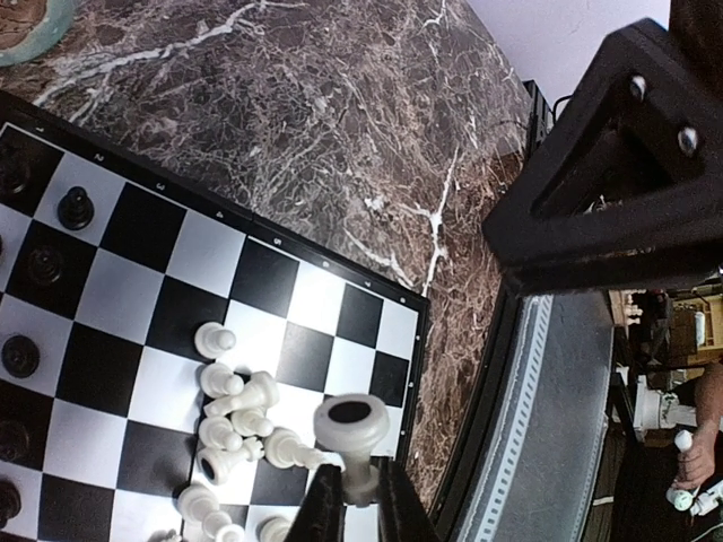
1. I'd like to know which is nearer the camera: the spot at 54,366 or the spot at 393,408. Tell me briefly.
The spot at 54,366, by the look of it.
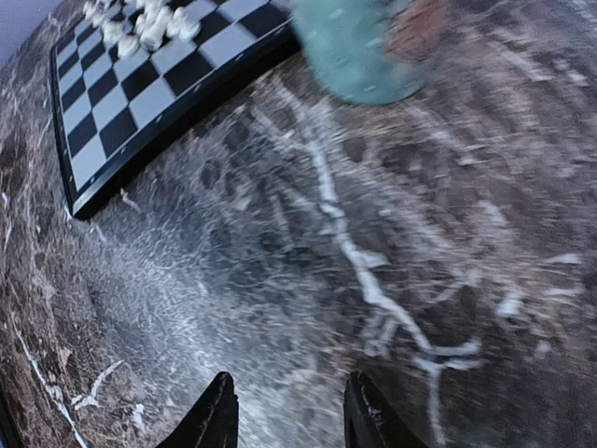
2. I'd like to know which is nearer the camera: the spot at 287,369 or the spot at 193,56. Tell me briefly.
The spot at 287,369, by the look of it.
